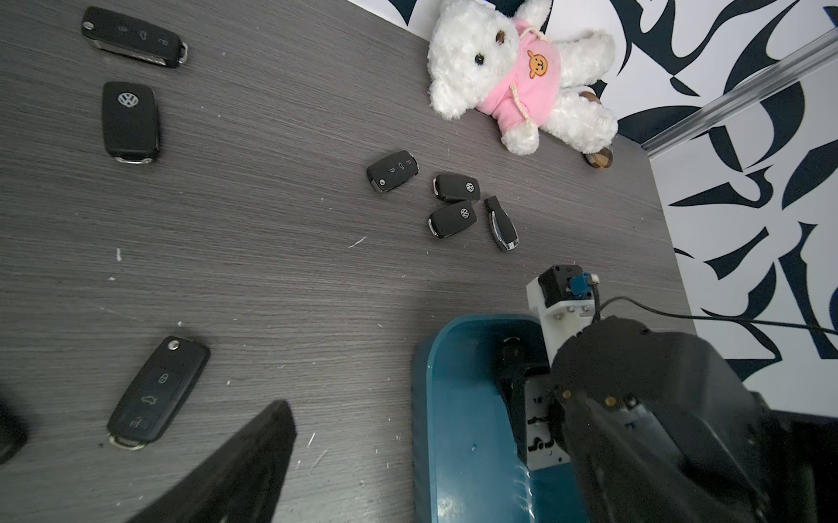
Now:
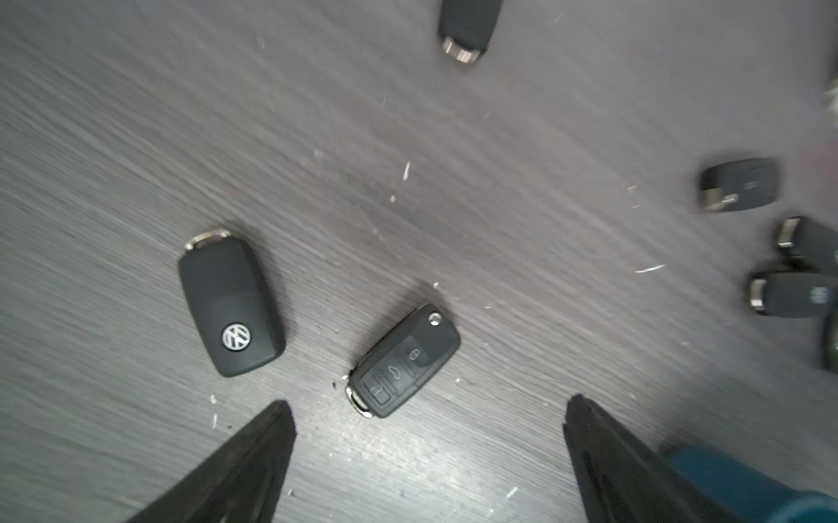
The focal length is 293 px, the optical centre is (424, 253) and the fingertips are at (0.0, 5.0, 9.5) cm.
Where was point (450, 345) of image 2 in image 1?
[198, 357]
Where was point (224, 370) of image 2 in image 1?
out of view
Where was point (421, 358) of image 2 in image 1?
[171, 378]
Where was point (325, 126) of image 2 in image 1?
[19, 250]
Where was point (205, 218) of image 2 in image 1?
out of view
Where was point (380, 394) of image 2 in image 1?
[141, 423]
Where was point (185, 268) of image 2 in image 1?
out of view
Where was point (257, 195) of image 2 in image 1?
out of view
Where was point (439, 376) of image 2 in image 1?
[207, 387]
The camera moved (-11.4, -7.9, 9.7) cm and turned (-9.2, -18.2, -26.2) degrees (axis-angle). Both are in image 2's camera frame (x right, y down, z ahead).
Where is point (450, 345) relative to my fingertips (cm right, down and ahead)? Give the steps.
Match in image 1: (198, 357)
Lens distortion: small
Without the rotation = (198, 357) rotated by (9.2, 18.2, 26.2) degrees = (313, 224)
Disparity in x = 313 - 450 = -137 px
Pixels from centre = 313 - 424 = -111 px
Depth = (focal length * move right - pixels from centre * move ahead) / disparity = (293 * (-11.4) - (-111) * 9.7) / (-137) = (-3340.2 - (-1076.7)) / (-137) = -2263.5 / (-137) = 16.5 cm
Right of the camera: about 1.5 cm
Down from the camera: about 4.9 cm
From the fingertips = (right, down, depth) - fingertips = (1.5, 4.9, 16.5) - (0.0, 5.0, 9.5) = (1.5, -0.1, 7.0) cm
If I closed now, would that point be between the fingertips? no
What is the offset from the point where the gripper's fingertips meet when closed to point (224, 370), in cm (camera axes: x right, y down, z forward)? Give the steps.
Match in image 1: out of view, so can't triangulate
Depth: about 14.3 cm
Right of the camera: about -9.8 cm
Down from the camera: about 5.4 cm
From the fingertips = (right, down, depth) - fingertips = (-9.8, 5.4, 14.3) - (0.0, 5.0, 9.5) = (-9.8, 0.4, 4.8) cm
If I closed now, would that point be between the fingertips? no
